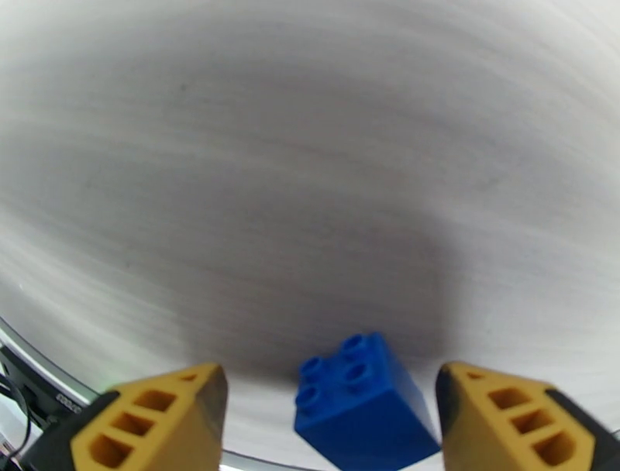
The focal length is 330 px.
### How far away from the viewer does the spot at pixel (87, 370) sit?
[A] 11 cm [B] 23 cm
A

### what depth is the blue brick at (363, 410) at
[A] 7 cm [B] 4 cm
A

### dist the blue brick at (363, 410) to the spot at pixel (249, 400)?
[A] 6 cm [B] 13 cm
A

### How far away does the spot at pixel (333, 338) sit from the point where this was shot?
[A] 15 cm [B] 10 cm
B

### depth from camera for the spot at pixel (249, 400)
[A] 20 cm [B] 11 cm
B

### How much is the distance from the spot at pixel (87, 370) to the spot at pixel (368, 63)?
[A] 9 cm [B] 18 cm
B

